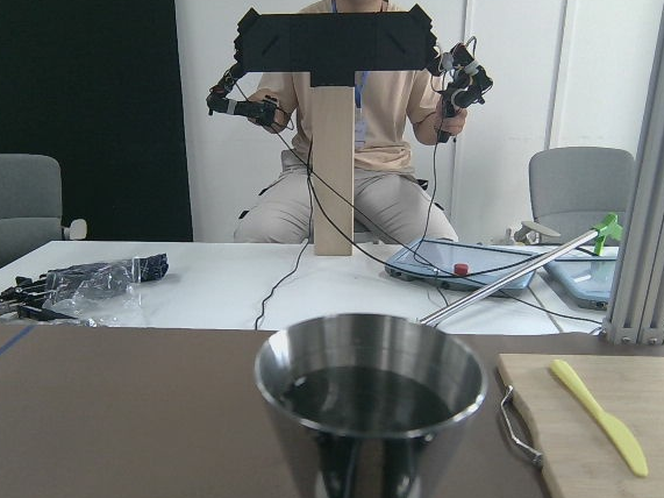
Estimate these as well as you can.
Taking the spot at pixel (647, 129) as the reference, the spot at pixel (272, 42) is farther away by 58 centimeters.
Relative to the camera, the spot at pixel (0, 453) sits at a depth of 49 centimeters.
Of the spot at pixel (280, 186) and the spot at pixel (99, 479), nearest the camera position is the spot at pixel (99, 479).
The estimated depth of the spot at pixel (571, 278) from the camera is 111 centimeters.
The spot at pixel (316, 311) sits 102 centimeters from the camera.
